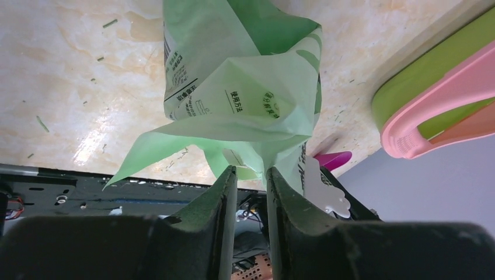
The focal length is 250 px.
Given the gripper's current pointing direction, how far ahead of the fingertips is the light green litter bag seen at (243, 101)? 3.3 cm
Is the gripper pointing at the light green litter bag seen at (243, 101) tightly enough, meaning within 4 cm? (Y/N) Y
